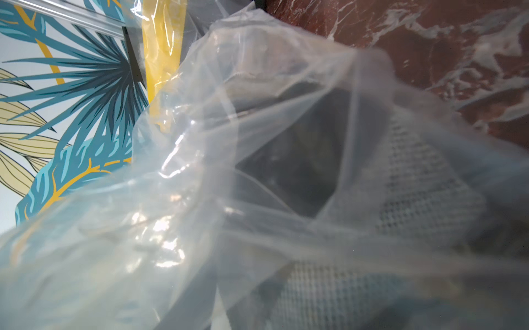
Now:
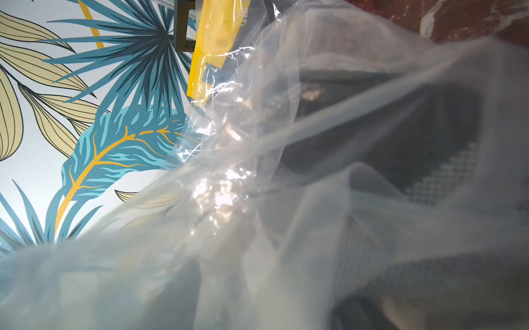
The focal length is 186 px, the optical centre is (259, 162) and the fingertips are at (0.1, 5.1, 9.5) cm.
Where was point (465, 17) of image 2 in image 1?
[352, 36]
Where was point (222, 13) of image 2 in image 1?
[156, 41]
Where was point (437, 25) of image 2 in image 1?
[336, 42]
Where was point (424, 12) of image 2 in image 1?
[327, 33]
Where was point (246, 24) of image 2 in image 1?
[184, 48]
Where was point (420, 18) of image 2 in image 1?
[326, 37]
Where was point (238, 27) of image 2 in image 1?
[179, 52]
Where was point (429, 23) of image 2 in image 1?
[331, 41]
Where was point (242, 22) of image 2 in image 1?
[181, 46]
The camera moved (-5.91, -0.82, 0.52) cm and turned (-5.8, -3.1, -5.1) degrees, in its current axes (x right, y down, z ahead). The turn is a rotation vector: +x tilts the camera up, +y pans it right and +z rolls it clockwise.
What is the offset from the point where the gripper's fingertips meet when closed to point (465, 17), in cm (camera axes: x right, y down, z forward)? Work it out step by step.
Same point in image 1: (352, 36)
Lens distortion: small
Corrected for the turn = (352, 36) rotated by (5.8, 3.1, 5.1) degrees = (386, 12)
Parallax in x = 386 − 465 = -79 px
Pixels from centre = 386 − 259 = 127 px
Depth = (focal length × move right − pixels from centre × move ahead) / parallax = (186 × (-5.91) − 127 × 0.52) / (-79) = (-1099.26 − 66.04) / (-79) = -1165.3 / (-79) = 14.8 cm
Right of the camera ≈ 16.4 cm
Down from the camera ≈ -10.8 cm
Offset = (right, down, depth) − fingertips = (16.4, -10.8, 14.8) − (0.1, 5.1, 9.5) = (16.3, -15.9, 5.3) cm
Between the fingers? no
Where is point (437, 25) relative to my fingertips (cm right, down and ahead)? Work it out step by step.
Same point in image 1: (336, 42)
Lens distortion: small
Corrected for the turn = (336, 42) rotated by (5.8, 3.1, 5.1) degrees = (367, 18)
Parallax in x = 367 − 437 = -70 px
Pixels from centre = 367 − 259 = 108 px
Depth = (focal length × move right − pixels from centre × move ahead) / parallax = (186 × (-5.91) − 108 × 0.52) / (-70) = (-1099.26 − 56.16) / (-70) = -1155.42 / (-70) = 16.5 cm
Right of the camera ≈ 15.8 cm
Down from the camera ≈ -11.4 cm
Offset = (right, down, depth) − fingertips = (15.8, -11.4, 16.5) − (0.1, 5.1, 9.5) = (15.7, -16.5, 7.0) cm
Between the fingers? no
